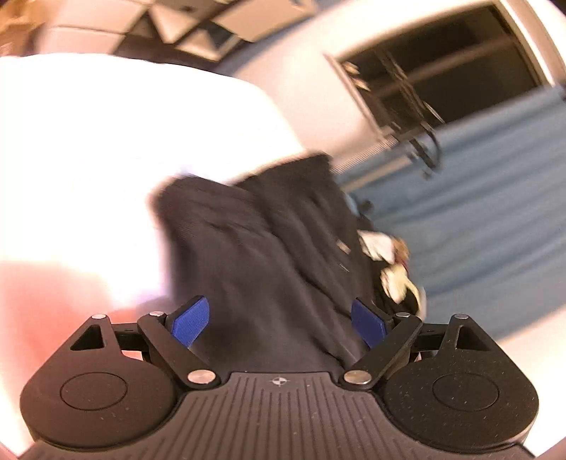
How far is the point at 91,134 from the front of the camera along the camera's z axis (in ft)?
0.549

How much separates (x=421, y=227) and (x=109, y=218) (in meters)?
1.658

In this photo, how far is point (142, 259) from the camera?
0.593ft

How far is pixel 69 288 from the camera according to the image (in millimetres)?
122

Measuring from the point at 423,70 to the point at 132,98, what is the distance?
5.681ft

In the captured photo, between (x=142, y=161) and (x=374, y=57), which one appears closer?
(x=142, y=161)

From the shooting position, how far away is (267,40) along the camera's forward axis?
135.0cm

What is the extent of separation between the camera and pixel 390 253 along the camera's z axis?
132.7cm

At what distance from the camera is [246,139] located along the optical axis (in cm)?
38.4

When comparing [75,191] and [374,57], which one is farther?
[374,57]

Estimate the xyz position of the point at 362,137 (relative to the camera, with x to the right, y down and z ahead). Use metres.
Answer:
(0.501, -0.586, 1.448)

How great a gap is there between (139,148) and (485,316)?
2210mm

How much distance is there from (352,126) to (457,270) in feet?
3.811

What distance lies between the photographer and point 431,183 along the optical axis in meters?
1.354

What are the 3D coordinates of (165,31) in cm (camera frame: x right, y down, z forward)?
(-44.7, -80.7, 73.7)

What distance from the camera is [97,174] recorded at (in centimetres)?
16.6

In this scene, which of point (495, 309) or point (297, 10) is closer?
point (297, 10)
